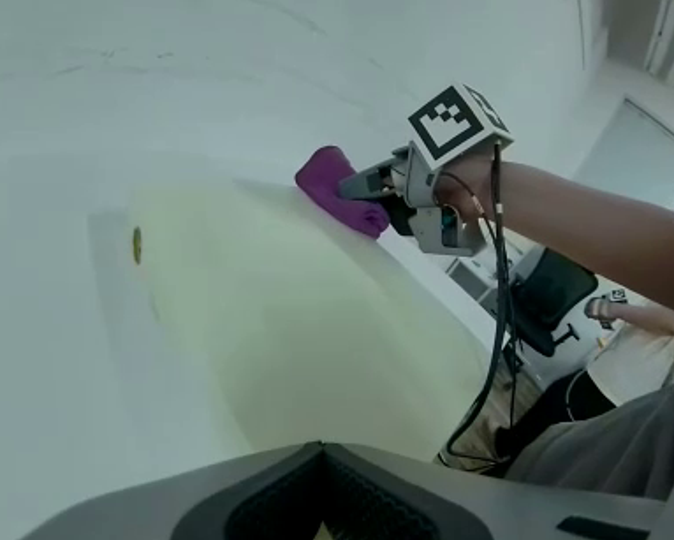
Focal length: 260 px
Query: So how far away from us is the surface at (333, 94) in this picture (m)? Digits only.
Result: 0.596
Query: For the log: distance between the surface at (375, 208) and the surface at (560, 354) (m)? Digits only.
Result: 2.906
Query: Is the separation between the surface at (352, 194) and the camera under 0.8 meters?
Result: Yes
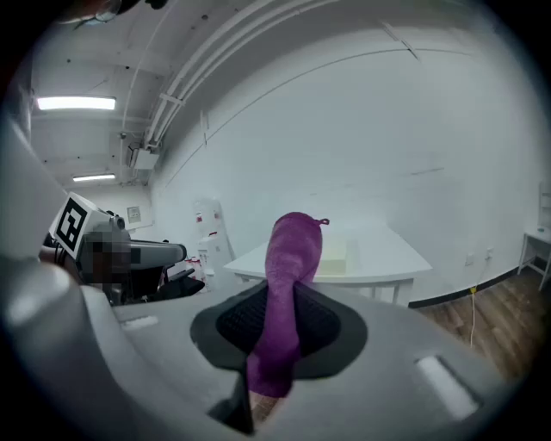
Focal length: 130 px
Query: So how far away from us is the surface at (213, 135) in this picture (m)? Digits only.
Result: 1.514
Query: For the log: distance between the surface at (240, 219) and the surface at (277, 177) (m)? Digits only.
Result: 0.627
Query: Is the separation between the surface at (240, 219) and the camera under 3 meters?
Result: Yes
